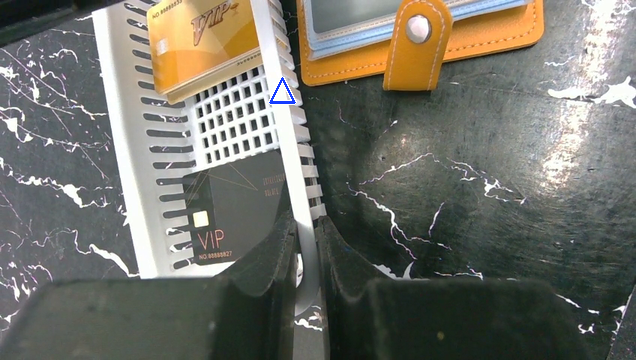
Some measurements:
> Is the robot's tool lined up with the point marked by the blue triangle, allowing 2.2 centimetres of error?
no
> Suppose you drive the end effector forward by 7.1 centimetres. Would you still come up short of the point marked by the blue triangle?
no
